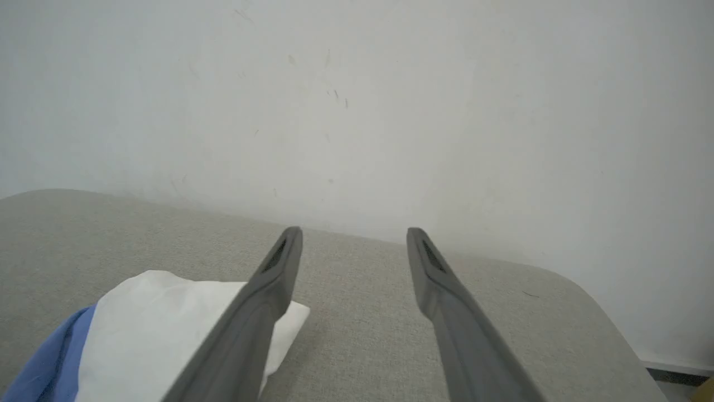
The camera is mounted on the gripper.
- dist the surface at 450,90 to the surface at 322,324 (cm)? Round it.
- Around 40 centimeters
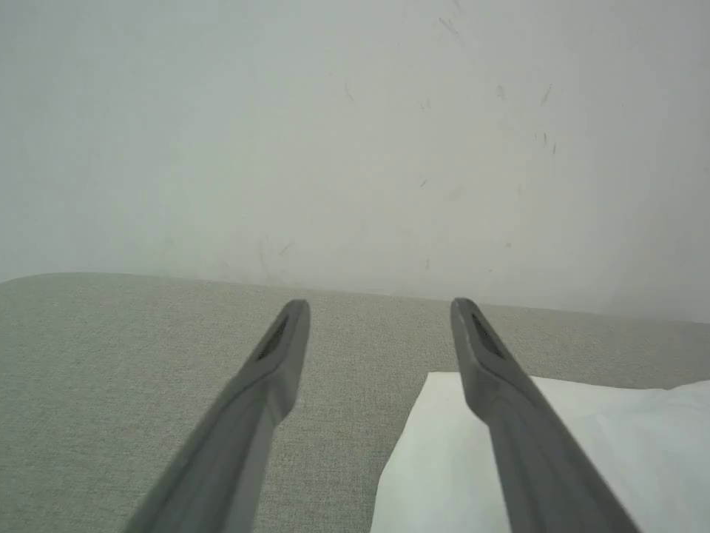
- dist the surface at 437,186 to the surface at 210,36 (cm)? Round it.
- Around 36 centimeters
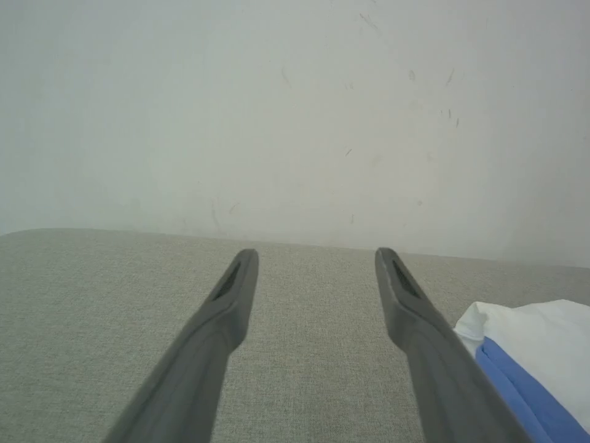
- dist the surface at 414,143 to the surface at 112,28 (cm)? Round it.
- Around 52 centimeters
